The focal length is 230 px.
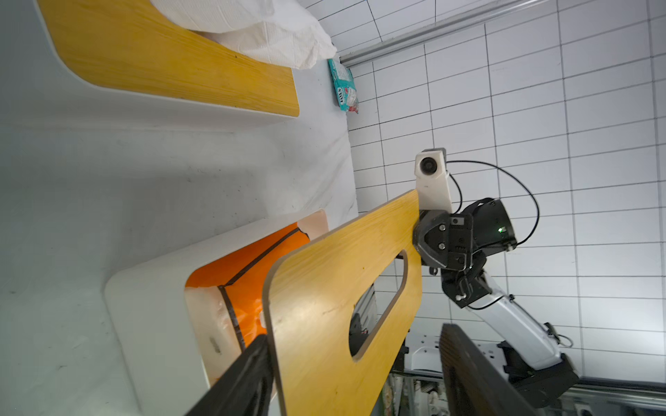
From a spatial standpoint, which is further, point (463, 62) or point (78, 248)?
point (463, 62)

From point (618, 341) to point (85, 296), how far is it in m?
1.094

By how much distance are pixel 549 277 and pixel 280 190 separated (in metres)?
0.785

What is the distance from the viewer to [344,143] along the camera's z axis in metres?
0.737

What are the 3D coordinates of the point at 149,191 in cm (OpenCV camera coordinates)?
(-17.8, -1.5, 21.3)

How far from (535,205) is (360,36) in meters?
0.688

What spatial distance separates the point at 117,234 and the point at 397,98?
2.500 ft

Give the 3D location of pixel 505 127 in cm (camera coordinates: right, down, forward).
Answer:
(45.8, -21.8, 66.8)

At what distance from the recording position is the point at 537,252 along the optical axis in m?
0.680

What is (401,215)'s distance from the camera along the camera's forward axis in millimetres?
221

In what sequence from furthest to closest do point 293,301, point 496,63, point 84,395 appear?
point 496,63 > point 84,395 > point 293,301

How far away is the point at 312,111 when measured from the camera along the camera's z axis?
0.541 metres

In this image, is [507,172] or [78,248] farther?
[507,172]

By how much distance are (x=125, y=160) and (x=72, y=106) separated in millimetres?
72

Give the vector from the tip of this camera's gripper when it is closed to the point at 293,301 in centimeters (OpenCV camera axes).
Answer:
(-2.2, -1.2, 0.8)

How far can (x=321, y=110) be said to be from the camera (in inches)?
23.39

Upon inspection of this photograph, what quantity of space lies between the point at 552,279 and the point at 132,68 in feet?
3.081

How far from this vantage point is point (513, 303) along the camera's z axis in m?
0.401

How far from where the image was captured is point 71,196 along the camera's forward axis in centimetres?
16.7

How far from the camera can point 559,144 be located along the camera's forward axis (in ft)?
2.065

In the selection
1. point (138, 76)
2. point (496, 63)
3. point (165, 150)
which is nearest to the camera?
point (138, 76)

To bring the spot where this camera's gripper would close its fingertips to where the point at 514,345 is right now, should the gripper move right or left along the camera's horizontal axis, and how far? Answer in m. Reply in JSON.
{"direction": "right", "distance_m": 0.289}

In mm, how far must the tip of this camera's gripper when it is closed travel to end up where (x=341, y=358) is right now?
47

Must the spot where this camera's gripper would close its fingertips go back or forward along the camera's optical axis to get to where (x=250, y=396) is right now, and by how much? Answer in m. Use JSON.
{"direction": "back", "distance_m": 0.017}

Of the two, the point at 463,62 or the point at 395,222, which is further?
the point at 463,62

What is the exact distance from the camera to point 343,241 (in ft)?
0.454

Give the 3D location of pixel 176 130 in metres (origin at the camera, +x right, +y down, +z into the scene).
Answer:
(-0.172, -0.075, 0.238)
